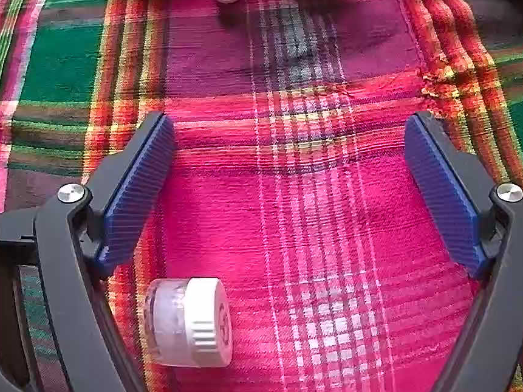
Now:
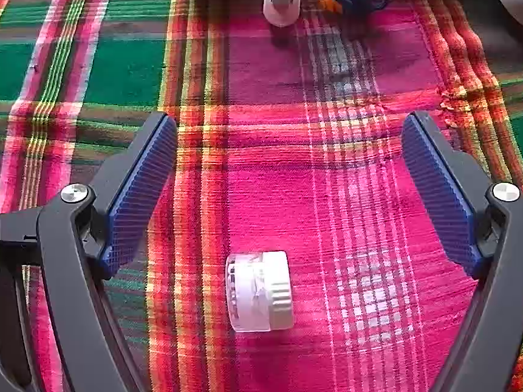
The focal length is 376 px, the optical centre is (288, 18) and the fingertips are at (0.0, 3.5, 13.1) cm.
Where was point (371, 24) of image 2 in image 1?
out of view
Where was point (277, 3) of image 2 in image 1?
out of view
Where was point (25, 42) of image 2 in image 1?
out of view
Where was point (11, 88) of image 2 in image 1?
out of view
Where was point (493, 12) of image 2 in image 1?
out of view
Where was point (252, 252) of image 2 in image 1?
[181, 277]
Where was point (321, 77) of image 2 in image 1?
[273, 61]
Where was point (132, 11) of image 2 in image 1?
out of view
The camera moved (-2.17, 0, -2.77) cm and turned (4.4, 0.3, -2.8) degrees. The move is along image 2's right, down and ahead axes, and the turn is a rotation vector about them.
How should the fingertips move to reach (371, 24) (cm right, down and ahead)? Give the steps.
Match in image 1: out of view, so can't triangulate
Estimated depth ≈ 18.6 cm
Right of the camera = (x - centre x) * depth / focal length = (371 - 288) * 18.6 / 376 = 4.1 cm
Down from the camera = (y - centre y) * depth / focal length = (24 - 18) * 18.6 / 376 = 0.3 cm
Offset = (right, down, depth) - fingertips = (4.1, 0.3, 18.6) - (0.0, 3.5, 13.1) = (4.1, -3.2, 5.5) cm
If I closed now, would that point be between the fingertips? no
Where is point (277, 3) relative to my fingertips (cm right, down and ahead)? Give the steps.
Match in image 1: out of view, so can't triangulate
Estimated depth ≈ 17.3 cm
Right of the camera = (x - centre x) * depth / focal length = (277 - 288) * 17.3 / 376 = -0.5 cm
Down from the camera = (y - centre y) * depth / focal length = (3 - 18) * 17.3 / 376 = -0.7 cm
Offset = (right, down, depth) - fingertips = (-0.5, -0.7, 17.3) - (0.0, 3.5, 13.1) = (-0.5, -4.2, 4.2) cm
If I closed now, would that point be between the fingertips? no
